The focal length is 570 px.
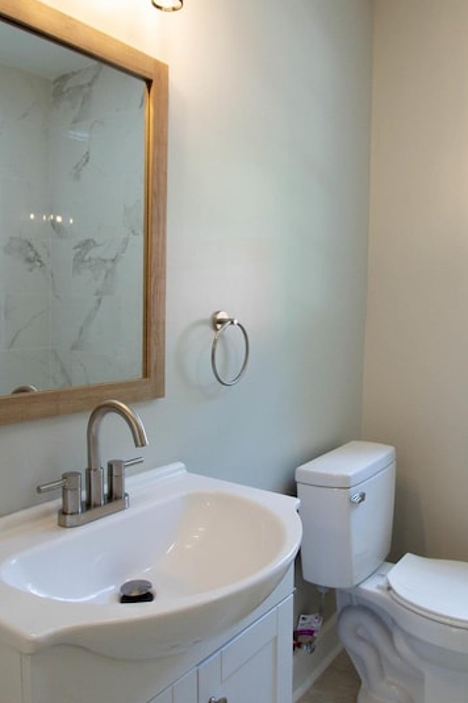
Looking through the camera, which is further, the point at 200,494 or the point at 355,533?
the point at 355,533

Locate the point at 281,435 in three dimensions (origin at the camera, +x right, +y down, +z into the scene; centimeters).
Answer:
(16, 27, 181)

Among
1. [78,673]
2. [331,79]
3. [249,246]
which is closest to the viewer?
[78,673]

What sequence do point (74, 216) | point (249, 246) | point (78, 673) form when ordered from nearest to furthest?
point (78, 673)
point (74, 216)
point (249, 246)

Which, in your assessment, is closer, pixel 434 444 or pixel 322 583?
pixel 322 583

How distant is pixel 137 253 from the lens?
1.29 metres

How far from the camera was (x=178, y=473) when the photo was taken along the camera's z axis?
1387 mm

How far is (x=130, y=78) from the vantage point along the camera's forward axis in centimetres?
124

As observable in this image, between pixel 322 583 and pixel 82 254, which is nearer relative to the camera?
pixel 82 254

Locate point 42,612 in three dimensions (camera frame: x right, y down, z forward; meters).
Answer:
(-0.25, 0.35, 0.77)

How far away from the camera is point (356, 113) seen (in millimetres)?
2153

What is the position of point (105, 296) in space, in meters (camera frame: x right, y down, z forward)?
(-0.27, -0.12, 1.24)

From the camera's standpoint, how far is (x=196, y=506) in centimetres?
126

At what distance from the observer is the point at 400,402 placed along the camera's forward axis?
2.26m

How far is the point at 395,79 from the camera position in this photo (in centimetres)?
220

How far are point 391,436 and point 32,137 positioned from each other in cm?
174

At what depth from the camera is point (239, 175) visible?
1576 mm

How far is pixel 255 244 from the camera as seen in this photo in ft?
5.41

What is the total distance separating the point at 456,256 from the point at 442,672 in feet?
4.58

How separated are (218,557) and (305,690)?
1.13 metres

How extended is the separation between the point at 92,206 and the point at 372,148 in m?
1.46

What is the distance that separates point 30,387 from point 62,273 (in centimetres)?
24

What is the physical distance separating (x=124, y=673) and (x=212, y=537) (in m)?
0.39
